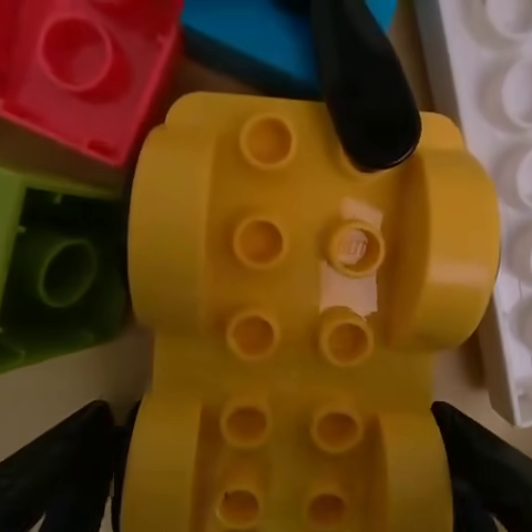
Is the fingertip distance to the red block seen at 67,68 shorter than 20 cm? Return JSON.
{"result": true}
